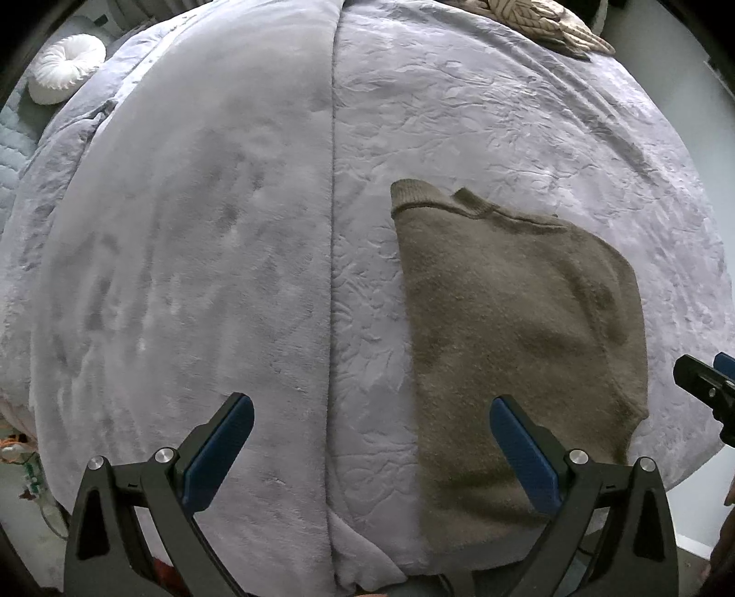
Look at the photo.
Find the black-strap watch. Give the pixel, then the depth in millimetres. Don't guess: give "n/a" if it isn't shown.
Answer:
n/a
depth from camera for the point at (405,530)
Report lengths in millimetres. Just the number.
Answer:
181
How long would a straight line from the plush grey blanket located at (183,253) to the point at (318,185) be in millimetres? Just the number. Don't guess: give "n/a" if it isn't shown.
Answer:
135
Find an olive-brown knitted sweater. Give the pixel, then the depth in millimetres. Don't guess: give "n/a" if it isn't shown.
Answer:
(514,331), 172 mm
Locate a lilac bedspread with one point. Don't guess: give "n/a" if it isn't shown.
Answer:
(459,115)
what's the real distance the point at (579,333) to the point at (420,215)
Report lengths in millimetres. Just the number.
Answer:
154
